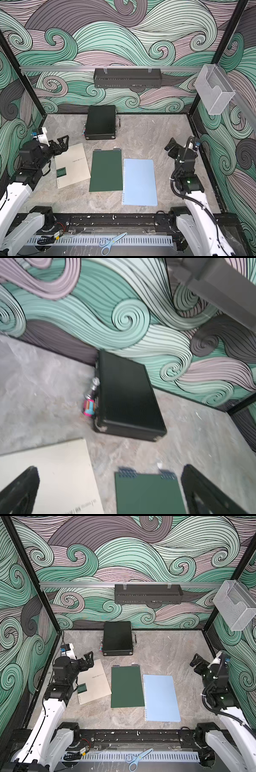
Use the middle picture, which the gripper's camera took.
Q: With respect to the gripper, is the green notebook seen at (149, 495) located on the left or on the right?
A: Right
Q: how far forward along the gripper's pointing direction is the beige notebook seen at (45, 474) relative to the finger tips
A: 4 inches
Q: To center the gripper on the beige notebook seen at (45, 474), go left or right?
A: Left
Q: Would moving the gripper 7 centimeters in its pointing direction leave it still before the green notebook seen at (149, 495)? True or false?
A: True
